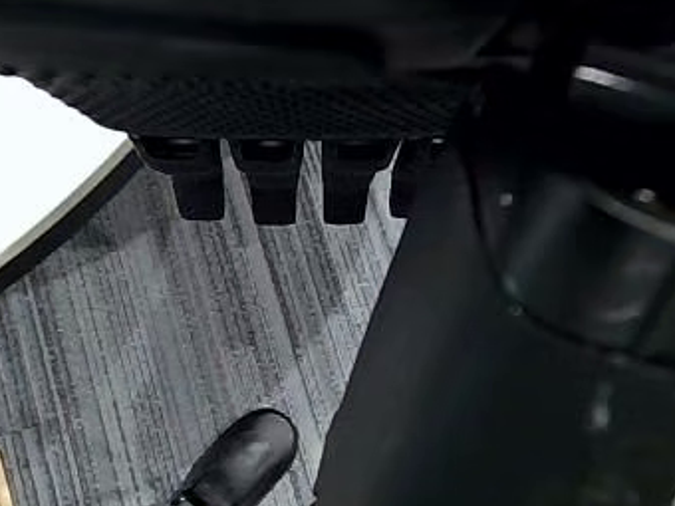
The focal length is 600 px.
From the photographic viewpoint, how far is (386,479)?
6.0 centimetres

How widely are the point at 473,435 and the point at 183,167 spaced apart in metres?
0.098

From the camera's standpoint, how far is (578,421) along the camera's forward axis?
4.7 cm

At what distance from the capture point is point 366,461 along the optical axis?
0.063m

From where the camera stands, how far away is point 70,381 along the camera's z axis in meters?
0.604

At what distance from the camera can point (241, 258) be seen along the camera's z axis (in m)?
0.644

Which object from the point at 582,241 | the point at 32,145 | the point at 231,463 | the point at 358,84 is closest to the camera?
the point at 582,241

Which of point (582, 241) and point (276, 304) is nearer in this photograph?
point (582, 241)

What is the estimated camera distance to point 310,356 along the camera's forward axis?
62.6cm

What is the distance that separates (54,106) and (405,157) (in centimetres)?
18.0

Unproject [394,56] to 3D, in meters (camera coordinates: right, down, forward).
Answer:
(0.005, -0.018, 0.057)

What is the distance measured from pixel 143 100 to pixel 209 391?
0.566 meters

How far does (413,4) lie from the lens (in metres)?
0.051

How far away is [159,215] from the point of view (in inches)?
25.50

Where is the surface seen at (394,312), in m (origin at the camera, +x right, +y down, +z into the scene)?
(0.006, 0.006, 0.063)

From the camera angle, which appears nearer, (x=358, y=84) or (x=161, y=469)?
(x=358, y=84)

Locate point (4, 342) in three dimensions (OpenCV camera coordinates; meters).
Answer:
(-0.343, 0.092, 0.609)

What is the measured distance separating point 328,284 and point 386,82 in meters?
0.583

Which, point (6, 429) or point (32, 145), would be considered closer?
point (32, 145)

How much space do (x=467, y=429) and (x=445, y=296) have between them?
12mm

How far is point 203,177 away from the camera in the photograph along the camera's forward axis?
0.141 meters

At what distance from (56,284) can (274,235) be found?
23.4cm

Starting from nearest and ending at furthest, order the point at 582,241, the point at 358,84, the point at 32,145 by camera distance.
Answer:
the point at 582,241 < the point at 358,84 < the point at 32,145
